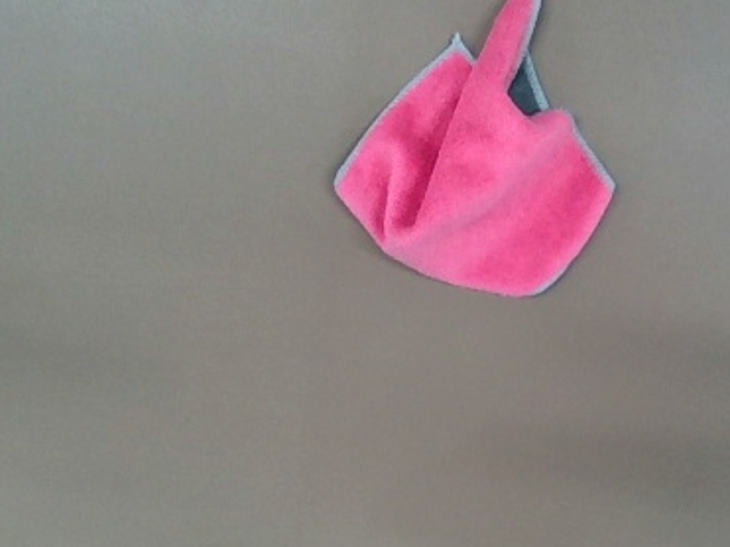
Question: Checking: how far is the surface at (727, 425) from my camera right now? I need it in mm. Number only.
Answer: 578

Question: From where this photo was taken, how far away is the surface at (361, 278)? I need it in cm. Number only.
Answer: 58.6

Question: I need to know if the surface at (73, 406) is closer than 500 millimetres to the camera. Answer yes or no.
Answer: No.

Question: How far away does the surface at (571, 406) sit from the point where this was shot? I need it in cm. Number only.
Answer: 58.8

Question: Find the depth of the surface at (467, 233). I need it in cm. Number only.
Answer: 55.5

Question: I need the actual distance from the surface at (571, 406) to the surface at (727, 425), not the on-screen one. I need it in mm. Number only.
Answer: 129

